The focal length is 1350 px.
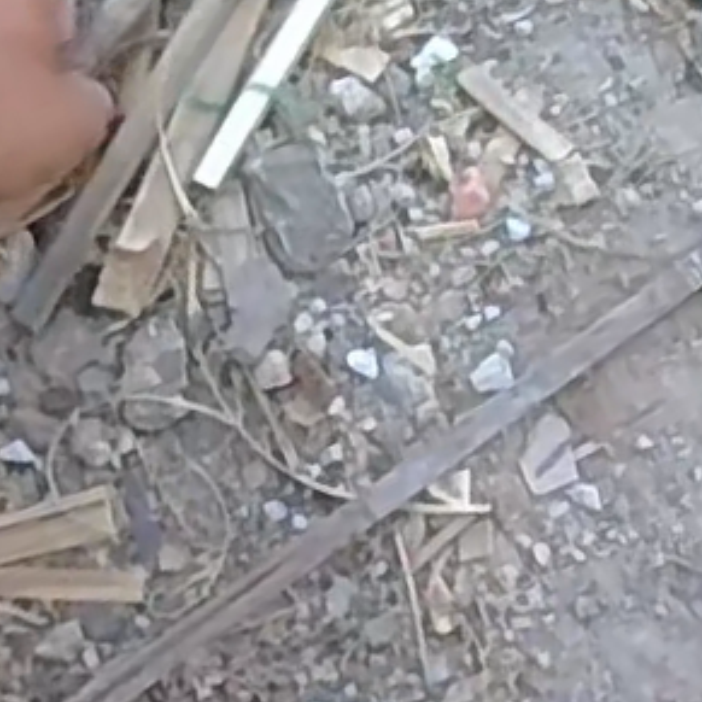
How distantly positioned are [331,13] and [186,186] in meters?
0.104

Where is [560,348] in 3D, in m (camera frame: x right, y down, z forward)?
(0.088, -0.001, 0.565)

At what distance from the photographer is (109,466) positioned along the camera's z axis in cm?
59.0

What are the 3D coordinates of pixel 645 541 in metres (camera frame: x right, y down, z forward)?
(0.122, 0.079, 0.560)

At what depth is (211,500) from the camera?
0.589 meters

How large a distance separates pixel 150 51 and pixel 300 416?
17.8 centimetres

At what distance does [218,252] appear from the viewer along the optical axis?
1.947 feet

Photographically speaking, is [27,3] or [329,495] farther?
[329,495]

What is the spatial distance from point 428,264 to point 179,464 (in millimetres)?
136

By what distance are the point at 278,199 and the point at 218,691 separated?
0.205m

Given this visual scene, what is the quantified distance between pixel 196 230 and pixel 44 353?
82mm

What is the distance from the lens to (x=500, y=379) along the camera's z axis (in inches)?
22.79

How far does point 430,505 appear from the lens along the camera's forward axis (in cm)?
56.3

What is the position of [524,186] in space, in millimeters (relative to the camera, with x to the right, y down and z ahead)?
(77, -73, 591)

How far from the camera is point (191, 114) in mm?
591

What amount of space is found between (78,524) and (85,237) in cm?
12.1

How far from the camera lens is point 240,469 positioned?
59.1 cm

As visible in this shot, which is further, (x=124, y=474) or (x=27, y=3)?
(x=124, y=474)

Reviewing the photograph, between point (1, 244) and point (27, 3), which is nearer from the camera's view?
point (27, 3)

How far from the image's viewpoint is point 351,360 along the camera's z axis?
0.585 meters

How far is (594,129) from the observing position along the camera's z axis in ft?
1.942
